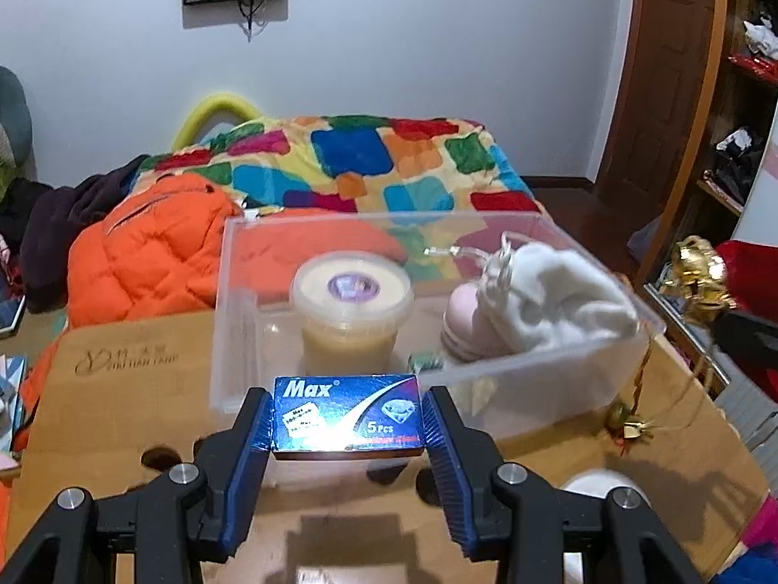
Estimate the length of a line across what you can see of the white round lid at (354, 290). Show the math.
Actual size ≈ 6.7 cm
Edges: (291, 290), (412, 290)
Size in pixels = 412 - 291 = 121 px
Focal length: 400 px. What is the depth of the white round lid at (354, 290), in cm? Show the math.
Distance = focal length * actual size / size in pixels = 400 * 6.7 / 121 = 22.1 cm
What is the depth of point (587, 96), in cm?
181.6
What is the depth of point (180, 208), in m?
0.395
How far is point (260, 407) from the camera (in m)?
0.107
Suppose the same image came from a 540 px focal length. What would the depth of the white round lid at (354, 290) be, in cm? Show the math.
Distance = focal length * actual size / size in pixels = 540 * 6.7 / 121 = 29.9 cm
